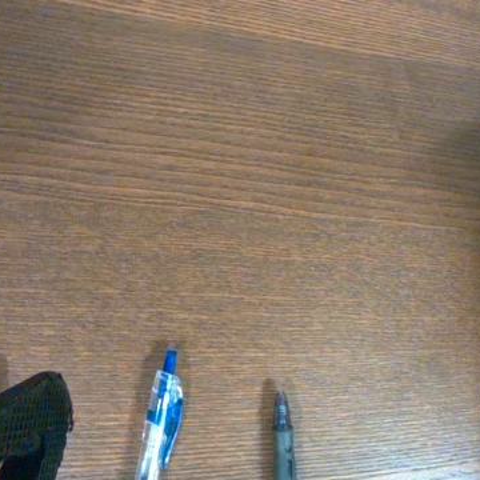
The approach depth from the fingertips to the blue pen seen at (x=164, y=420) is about 7.4 cm.
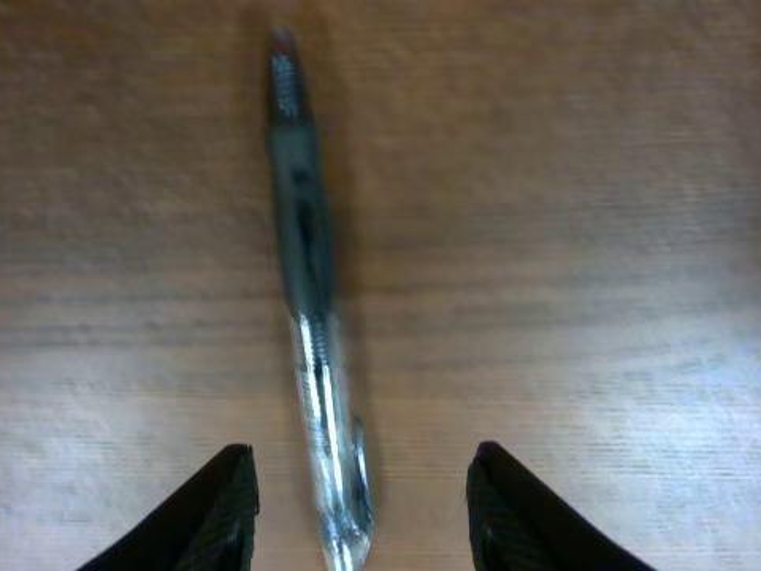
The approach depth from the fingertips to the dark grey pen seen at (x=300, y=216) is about 3.4 cm.
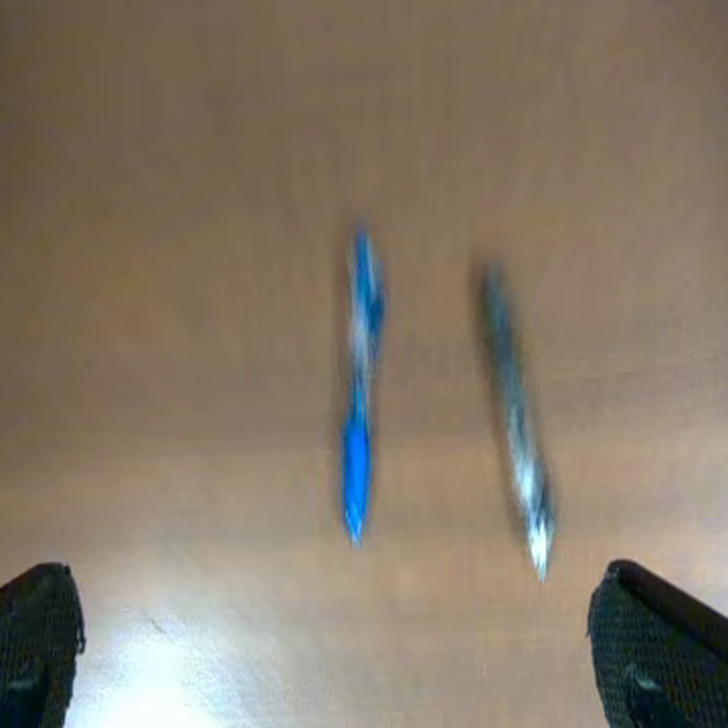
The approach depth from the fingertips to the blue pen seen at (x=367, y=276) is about 23.3 cm.
